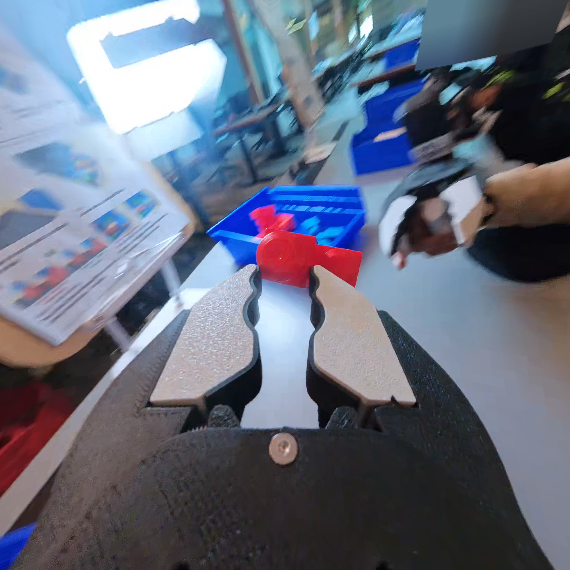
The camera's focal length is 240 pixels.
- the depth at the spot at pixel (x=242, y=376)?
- 6.9 cm
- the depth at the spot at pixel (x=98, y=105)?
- 38.9 cm
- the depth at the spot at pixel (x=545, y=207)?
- 33.9 cm
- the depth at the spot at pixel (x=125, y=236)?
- 37.7 cm
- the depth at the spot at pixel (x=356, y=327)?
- 8.7 cm
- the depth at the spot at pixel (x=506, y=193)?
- 33.2 cm
